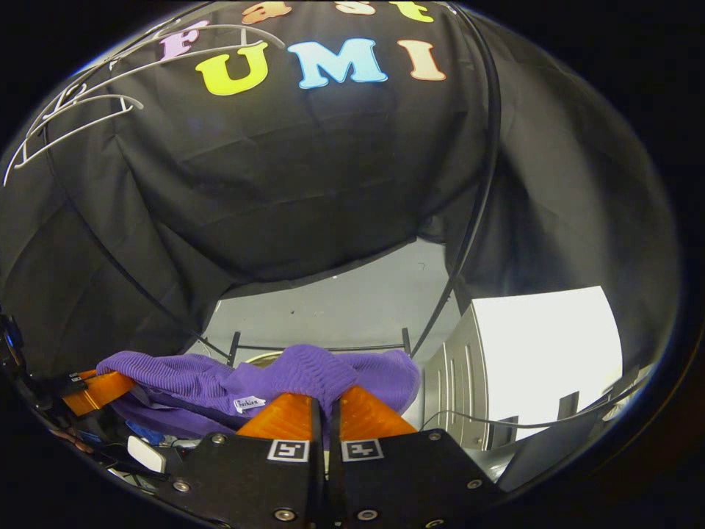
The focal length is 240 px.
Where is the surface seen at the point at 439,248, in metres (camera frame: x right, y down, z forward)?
(0.537, -0.111, 1.374)

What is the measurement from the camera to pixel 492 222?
0.94m

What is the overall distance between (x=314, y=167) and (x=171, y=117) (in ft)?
2.28

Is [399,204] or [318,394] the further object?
[399,204]

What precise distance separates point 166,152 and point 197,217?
1.292 feet

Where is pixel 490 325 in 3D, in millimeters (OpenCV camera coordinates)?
(282, 134, 403)

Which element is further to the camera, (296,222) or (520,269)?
(296,222)

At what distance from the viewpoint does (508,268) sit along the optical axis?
86.9 cm

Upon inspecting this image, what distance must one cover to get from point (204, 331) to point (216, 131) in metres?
1.26

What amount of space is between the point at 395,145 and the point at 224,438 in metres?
1.10

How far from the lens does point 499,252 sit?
92.2 cm

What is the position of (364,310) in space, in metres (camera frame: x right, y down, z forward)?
(0.065, 0.266, 1.183)

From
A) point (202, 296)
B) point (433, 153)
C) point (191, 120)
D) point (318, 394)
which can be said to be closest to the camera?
point (318, 394)

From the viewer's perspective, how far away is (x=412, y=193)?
1.10 m

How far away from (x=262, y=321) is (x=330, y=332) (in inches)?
15.57

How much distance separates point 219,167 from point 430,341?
1262 millimetres

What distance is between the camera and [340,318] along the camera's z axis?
1.17 m

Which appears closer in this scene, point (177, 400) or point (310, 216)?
point (177, 400)

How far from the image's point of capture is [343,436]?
2.87 inches

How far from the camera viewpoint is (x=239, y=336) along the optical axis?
44.41 inches

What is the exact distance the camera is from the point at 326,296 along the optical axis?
4.175 feet

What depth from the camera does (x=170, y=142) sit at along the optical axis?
616 mm

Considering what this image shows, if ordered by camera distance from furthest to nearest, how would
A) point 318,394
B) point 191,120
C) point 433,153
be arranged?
point 433,153 > point 191,120 > point 318,394
